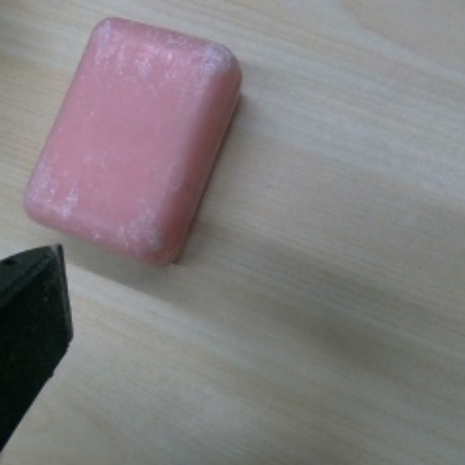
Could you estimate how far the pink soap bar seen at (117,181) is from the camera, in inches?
5.2
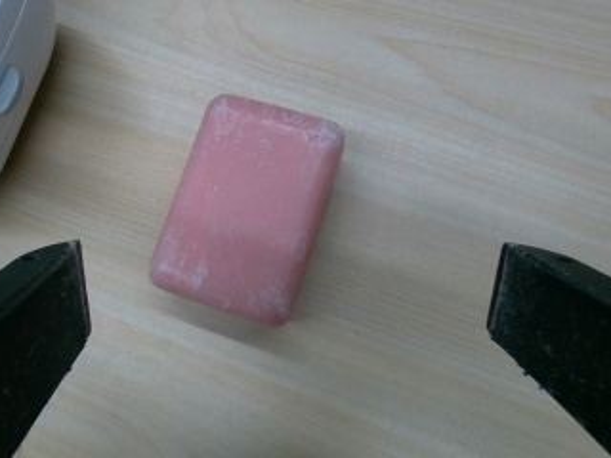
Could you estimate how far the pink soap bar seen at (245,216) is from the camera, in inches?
5.6
